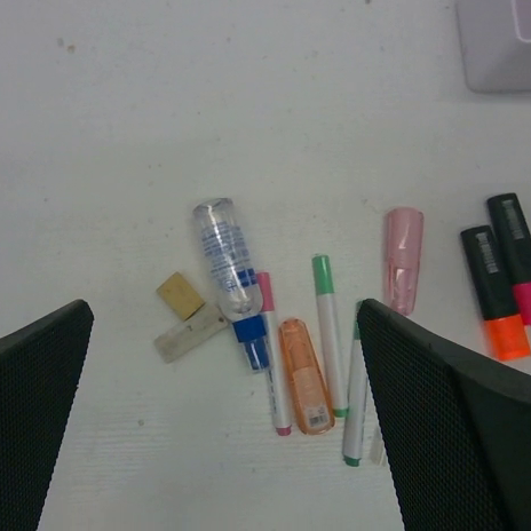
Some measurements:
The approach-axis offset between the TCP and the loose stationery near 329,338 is 10.1 cm.
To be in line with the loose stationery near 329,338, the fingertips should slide 7.4 cm to the right.
